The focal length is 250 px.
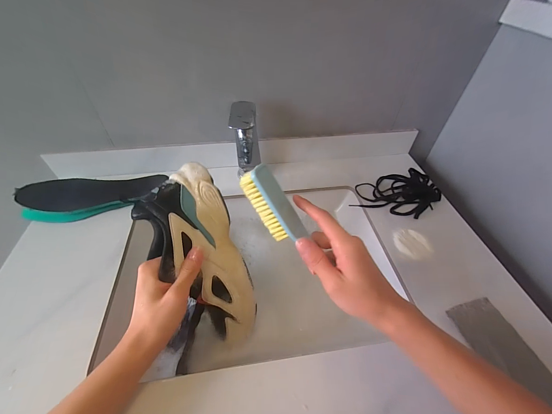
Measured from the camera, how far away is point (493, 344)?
331 millimetres

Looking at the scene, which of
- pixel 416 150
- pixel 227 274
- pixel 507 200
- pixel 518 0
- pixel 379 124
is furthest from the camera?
pixel 416 150

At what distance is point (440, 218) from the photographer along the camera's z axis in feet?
1.555

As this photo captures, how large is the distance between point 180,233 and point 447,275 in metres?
0.413

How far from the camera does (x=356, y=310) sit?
26.6 centimetres

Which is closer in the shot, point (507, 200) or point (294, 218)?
point (294, 218)

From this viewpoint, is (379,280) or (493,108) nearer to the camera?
(379,280)

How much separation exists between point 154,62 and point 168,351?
558 millimetres

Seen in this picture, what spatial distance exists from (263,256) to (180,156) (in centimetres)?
28.0

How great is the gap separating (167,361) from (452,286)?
1.440 feet

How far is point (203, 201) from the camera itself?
13.31 inches

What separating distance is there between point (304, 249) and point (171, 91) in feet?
1.673

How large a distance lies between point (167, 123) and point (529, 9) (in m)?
0.696

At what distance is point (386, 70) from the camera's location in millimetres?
578

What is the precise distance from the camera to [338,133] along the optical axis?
23.18 inches

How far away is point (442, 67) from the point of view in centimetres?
54.6

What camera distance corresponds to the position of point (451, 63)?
0.532m

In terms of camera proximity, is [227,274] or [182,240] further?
[227,274]

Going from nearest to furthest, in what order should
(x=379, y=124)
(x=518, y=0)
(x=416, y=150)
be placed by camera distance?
1. (x=518, y=0)
2. (x=379, y=124)
3. (x=416, y=150)

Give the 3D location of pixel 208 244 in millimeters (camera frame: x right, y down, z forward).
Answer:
(-92, 50, 339)

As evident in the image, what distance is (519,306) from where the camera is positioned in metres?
0.383

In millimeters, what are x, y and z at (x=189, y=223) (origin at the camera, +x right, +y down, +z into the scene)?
(-112, 21, 324)

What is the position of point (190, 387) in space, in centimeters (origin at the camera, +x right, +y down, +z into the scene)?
(-10.2, 21.5, 29.8)
